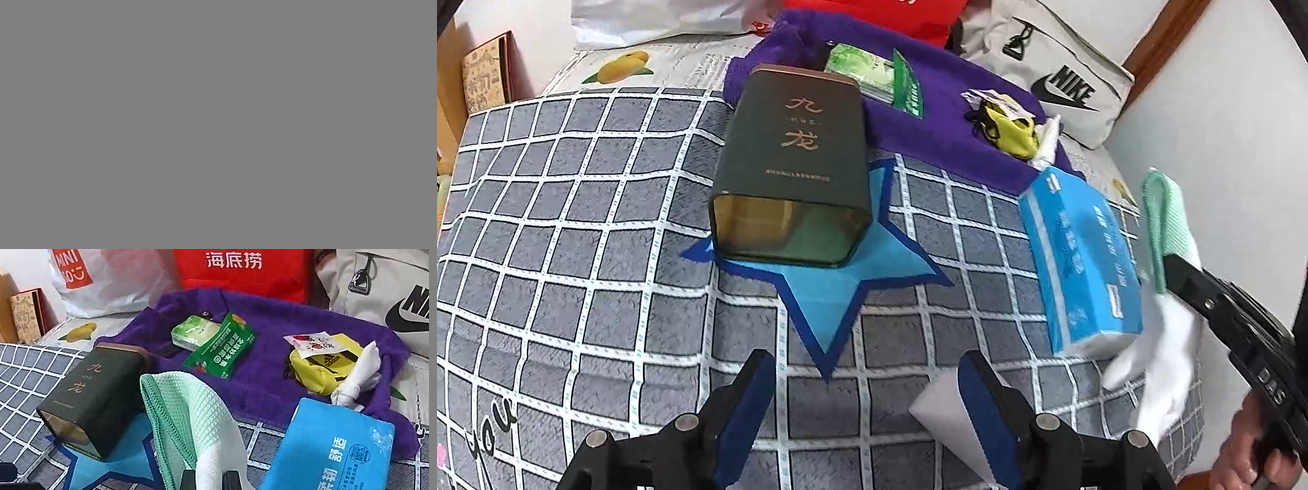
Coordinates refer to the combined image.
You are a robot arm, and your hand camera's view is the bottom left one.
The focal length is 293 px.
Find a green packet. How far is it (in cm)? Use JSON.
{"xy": [221, 352], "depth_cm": 36.2}
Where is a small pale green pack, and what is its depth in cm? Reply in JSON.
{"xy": [193, 330], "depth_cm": 38.3}
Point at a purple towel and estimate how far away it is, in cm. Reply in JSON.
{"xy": [275, 328], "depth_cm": 41.9}
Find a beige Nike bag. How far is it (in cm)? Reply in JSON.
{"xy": [422, 295], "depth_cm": 30.3}
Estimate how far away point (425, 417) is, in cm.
27.5
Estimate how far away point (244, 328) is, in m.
0.390
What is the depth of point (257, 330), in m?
0.417
